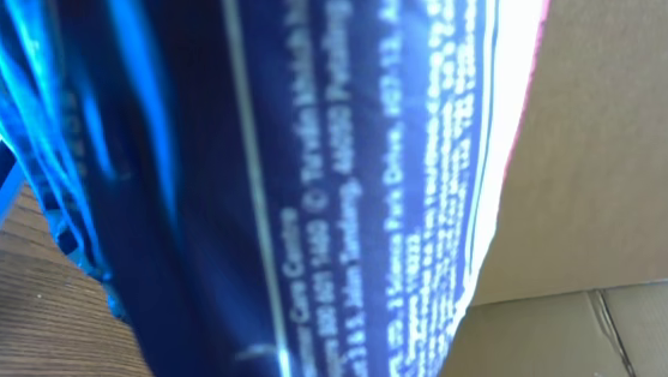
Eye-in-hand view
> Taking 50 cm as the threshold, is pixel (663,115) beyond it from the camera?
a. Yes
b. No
b
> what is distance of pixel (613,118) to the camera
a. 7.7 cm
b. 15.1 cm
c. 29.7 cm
c
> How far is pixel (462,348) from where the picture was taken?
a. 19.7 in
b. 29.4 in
b
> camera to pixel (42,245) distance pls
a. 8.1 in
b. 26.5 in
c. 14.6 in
a
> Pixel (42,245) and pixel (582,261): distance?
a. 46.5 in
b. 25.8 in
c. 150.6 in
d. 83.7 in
b
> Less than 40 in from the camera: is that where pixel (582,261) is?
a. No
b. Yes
b
